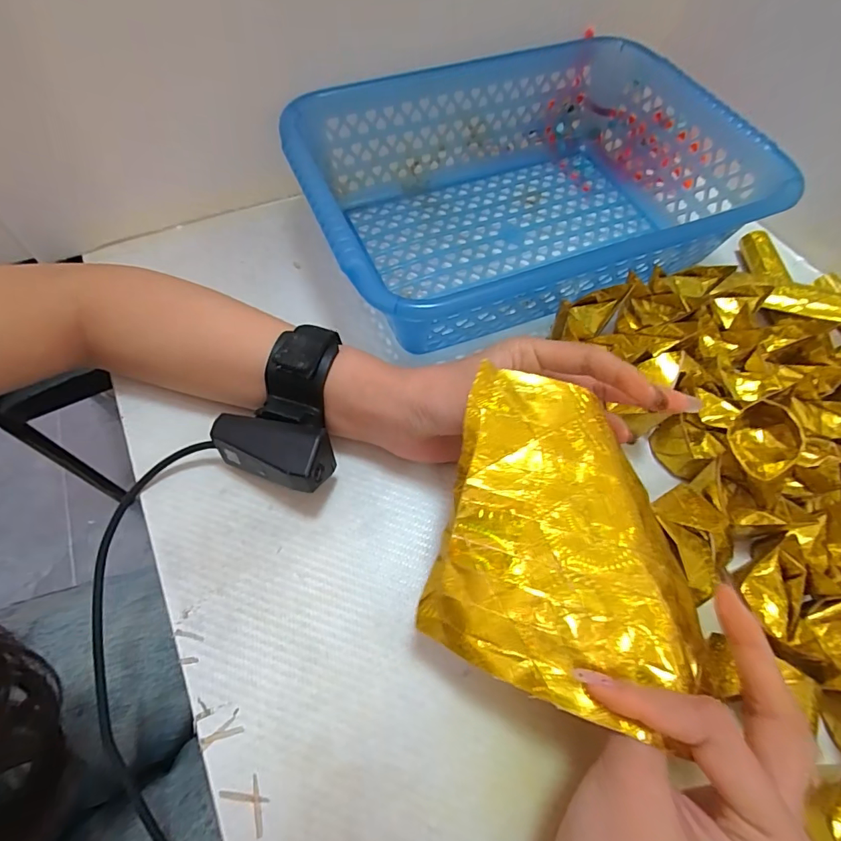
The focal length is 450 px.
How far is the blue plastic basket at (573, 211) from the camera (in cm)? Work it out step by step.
Endpoints: (336, 261), (756, 129)
Real size ≈ 35.1 cm
Size in pixels = sqrt((756 - 336)^2 + (261 - 129)^2) = 440 px
Depth = focal length * real size / size in pixels = 450 * 35.1 / 440 = 35.9 cm
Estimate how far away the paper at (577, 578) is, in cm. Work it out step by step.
Endpoints: (585, 388), (513, 687)
Real size ≈ 13.6 cm
Size in pixels = sqrt((585 - 513)^2 + (687 - 388)^2) = 308 px
Depth = focal length * real size / size in pixels = 450 * 13.6 / 308 = 19.9 cm
